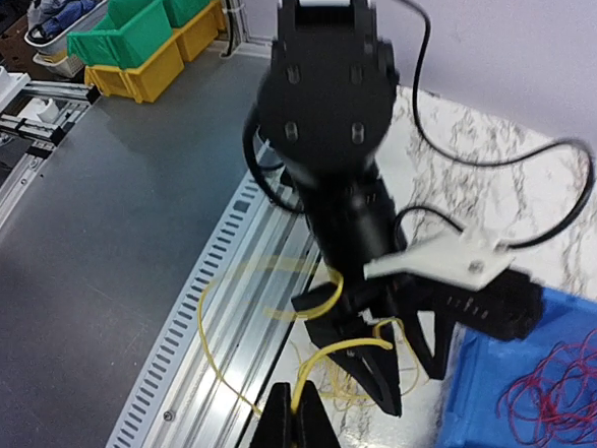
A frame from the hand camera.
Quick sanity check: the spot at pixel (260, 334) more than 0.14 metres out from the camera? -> yes
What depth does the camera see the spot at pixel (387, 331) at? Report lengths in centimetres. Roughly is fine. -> Roughly 19 centimetres.
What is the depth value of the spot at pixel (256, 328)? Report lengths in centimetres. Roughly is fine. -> It's 35 centimetres away.
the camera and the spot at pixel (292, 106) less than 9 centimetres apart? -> no
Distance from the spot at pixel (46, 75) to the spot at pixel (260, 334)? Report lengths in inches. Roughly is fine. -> My estimate is 56 inches.
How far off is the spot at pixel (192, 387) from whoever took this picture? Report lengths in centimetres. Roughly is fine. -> It's about 32 centimetres away.
